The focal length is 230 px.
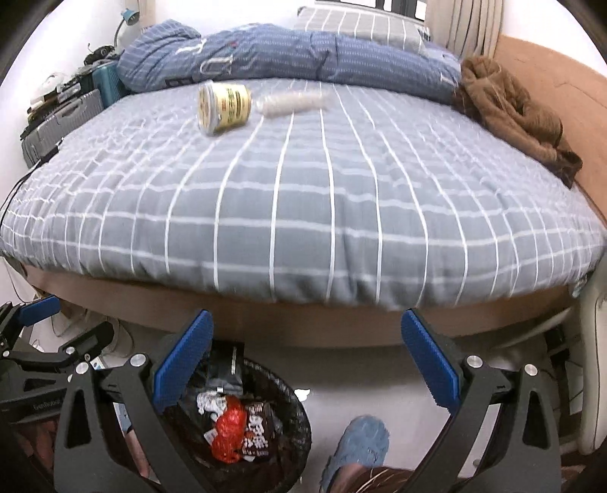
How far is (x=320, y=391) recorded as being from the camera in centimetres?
52.9

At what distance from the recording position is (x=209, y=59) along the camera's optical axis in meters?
0.652

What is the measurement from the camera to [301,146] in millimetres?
268

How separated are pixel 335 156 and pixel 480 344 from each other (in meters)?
0.798

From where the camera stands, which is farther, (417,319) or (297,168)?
(297,168)

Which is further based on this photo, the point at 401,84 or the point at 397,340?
the point at 401,84

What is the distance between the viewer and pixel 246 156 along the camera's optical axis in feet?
0.775

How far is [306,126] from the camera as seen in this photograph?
32.9cm

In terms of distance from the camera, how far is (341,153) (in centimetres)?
26.3

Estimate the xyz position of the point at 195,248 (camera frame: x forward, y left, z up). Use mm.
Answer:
(184, 97, -1)

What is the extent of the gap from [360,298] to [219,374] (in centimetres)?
26.4

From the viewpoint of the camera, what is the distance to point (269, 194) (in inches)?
7.77

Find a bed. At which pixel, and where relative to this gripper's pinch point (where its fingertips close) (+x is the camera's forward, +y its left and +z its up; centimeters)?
(304,212), offset (6.5, 0.5, 6.5)

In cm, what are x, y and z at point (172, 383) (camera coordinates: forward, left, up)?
(6.4, 4.9, -5.0)

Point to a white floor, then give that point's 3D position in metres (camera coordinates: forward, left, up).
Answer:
[360,379], at (0.552, -0.141, -0.360)

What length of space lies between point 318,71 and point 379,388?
1.083m

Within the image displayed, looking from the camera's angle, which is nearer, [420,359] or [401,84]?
[420,359]

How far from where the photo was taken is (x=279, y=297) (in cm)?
20.0

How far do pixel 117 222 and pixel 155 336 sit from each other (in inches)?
22.89
